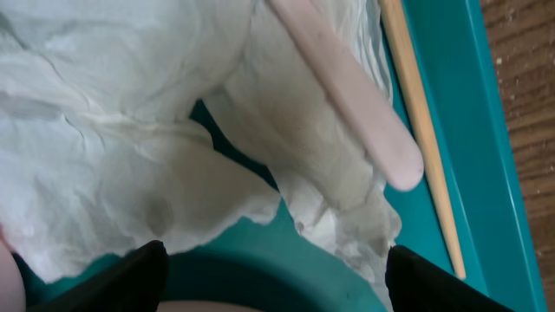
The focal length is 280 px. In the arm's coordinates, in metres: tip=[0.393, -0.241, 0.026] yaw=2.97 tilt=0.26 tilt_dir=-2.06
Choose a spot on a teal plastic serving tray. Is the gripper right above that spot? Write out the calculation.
Teal plastic serving tray: pixel (261, 256)
Spot straight below the gripper: (271, 222)
Offset right in the picture ≈ -0.004 m
Offset up in the picture ≈ -0.017 m
Picture right, in the arm's axes = (cos(yaw), sin(yaw)) = (cos(2.97), sin(2.97)) = (-0.985, 0.171)
Picture up, in the arm's axes = (-sin(yaw), cos(yaw)) = (-0.171, -0.985)
Move = offset right · picture right + offset up · picture up = -0.004 · (-0.985, 0.171) + (-0.017) · (-0.171, -0.985) = (0.007, 0.016) m
Target = tip + move = (0.393, -0.241) + (0.007, 0.016) = (0.400, -0.225) m
Length of the move = √(0.007² + 0.016²) = 0.017 m
Lined up (within 0.02 m)? 0.017 < 0.02, so yes
